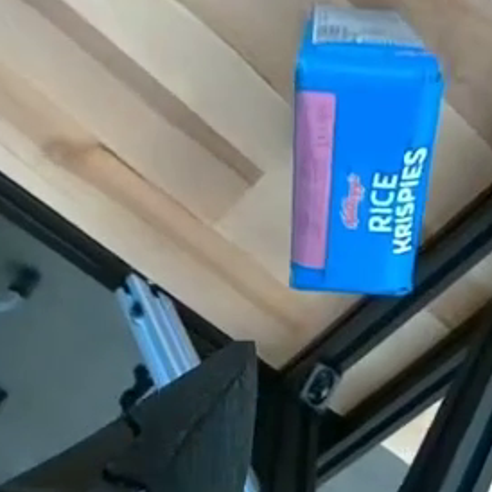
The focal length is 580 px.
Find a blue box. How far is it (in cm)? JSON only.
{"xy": [367, 76], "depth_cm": 15.8}
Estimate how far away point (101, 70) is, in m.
0.277
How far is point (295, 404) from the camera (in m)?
0.328
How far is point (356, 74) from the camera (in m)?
0.158
